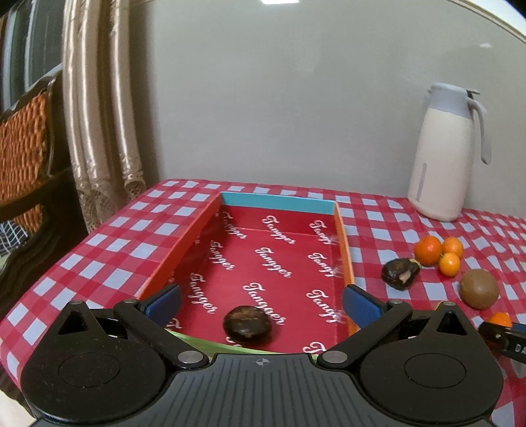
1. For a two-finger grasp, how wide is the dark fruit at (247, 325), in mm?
Roughly 40 millimetres.
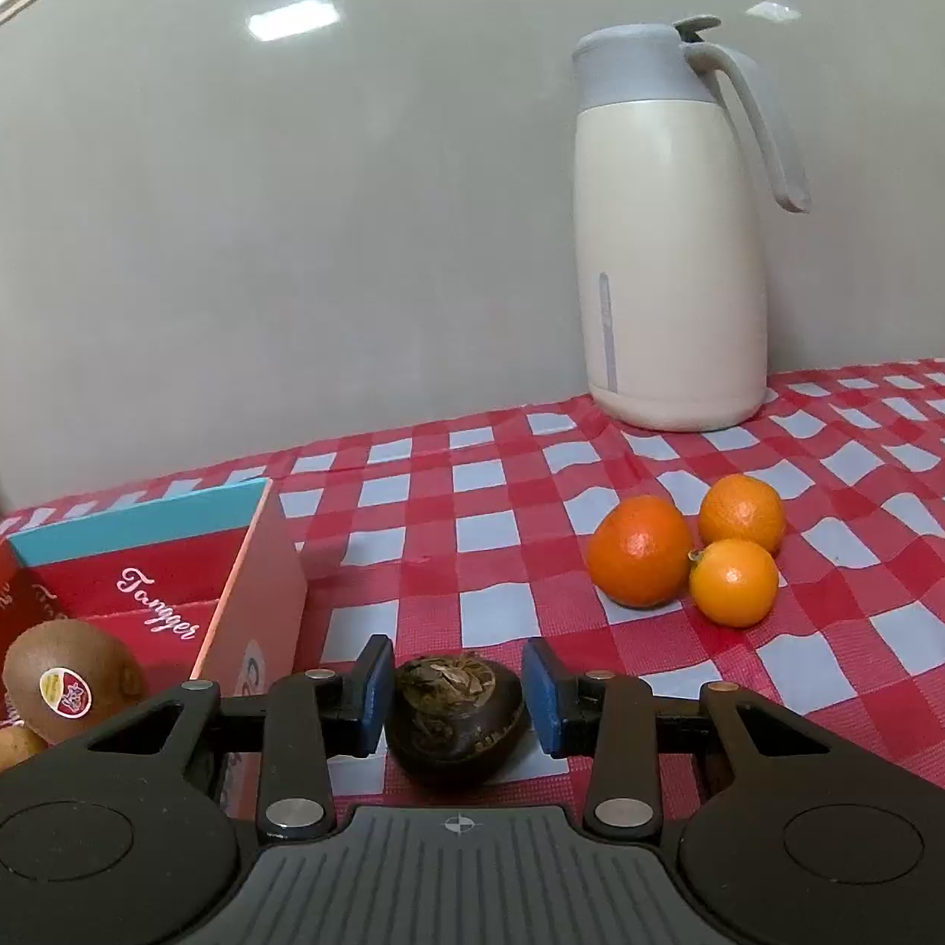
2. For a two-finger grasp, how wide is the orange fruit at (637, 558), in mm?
Roughly 41 millimetres.
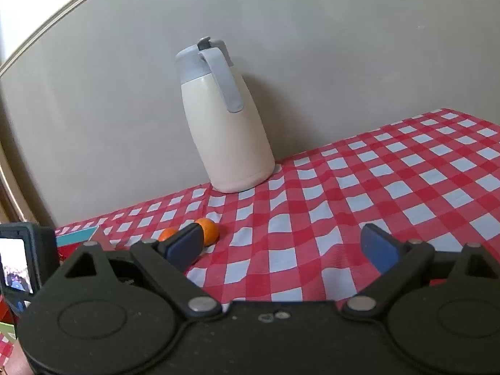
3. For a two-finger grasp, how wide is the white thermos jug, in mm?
Roughly 120 millimetres.
